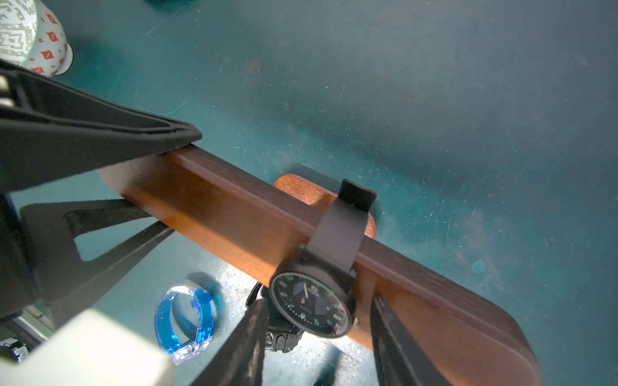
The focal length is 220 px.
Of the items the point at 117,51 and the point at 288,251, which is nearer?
the point at 288,251

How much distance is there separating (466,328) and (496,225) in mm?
206

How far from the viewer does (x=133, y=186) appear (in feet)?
0.430

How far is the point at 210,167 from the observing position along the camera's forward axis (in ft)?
0.367

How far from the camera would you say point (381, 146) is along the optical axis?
257 mm

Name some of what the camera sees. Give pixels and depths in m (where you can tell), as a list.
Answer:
- low brown wooden T-shaped stand [217, 206]: 0.113 m
- black round-dialled watch [310, 304]

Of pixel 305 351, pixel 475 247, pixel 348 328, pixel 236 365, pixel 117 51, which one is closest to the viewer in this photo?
pixel 236 365

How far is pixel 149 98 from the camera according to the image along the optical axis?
0.307m

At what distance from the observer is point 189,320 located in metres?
0.281

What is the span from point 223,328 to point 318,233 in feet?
0.859

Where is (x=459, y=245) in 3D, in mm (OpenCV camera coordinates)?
(159, 59, 240)

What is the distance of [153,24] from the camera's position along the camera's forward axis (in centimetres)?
31.2

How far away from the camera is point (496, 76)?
242 mm

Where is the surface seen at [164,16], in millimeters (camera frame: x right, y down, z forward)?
(-218, -229, 310)

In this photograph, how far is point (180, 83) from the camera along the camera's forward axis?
0.301 metres

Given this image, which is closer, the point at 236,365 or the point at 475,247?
the point at 236,365

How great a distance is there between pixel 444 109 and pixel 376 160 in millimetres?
92

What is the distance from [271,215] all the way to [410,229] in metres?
0.198
